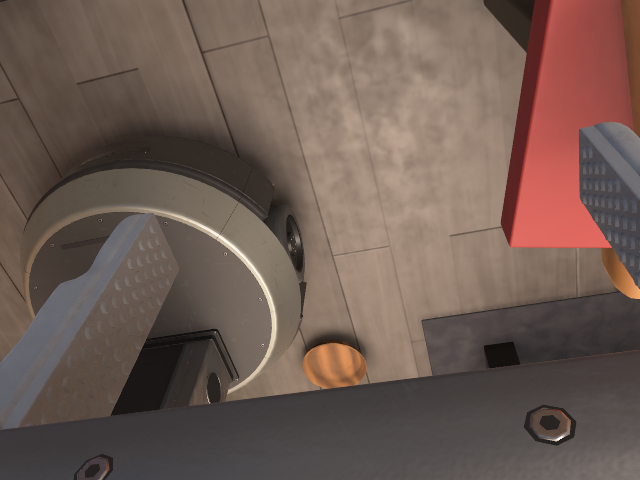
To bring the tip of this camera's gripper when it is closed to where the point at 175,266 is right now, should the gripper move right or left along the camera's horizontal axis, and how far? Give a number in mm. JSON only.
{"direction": "left", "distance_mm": 52}

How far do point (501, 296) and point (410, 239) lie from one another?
0.265 meters

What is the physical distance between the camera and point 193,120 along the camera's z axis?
1126mm

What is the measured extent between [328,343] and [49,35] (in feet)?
2.869

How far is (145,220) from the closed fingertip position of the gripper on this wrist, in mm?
57

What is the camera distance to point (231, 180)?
1028mm

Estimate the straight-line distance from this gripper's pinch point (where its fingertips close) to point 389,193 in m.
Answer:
1.045

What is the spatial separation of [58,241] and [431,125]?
71.5 centimetres

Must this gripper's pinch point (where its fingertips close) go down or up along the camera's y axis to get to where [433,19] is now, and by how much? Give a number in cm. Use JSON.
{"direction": "up", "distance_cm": 37.5}

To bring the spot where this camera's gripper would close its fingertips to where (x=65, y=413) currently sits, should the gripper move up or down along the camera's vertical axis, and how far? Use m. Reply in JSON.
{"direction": "down", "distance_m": 0.042}

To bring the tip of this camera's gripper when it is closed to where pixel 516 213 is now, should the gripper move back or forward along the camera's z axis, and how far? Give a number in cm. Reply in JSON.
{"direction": "forward", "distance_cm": 19.2}

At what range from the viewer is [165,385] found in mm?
995

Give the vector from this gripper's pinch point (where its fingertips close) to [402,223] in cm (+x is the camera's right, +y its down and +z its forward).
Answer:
(16.7, -2.6, 107.0)

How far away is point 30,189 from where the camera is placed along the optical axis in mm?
1238

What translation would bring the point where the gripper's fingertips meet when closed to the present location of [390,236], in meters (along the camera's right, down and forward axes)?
(0.143, 0.002, 1.089)

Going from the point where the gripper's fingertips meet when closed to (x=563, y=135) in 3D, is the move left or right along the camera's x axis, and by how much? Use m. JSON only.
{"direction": "right", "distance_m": 0.124}

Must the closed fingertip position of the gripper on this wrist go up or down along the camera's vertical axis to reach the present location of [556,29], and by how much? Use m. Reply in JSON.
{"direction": "up", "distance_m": 0.096}

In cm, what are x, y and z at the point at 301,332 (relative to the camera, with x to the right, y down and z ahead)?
(-4.6, 22.9, 141.1)

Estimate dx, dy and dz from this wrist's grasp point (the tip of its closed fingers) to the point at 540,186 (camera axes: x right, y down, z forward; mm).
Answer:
(118, -22, 181)

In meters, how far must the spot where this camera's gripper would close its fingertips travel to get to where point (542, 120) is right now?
0.202
